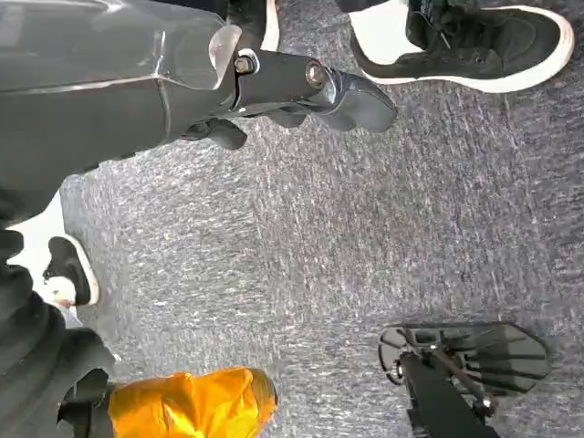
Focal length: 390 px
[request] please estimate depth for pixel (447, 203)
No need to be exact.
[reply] 57 centimeters
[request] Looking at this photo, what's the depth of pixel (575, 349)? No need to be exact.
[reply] 49 centimeters
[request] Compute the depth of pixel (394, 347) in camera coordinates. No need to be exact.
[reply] 62 centimeters
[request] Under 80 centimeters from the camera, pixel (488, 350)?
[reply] yes
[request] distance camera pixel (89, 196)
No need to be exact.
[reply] 117 centimeters
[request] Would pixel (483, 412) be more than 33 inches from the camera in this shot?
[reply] no
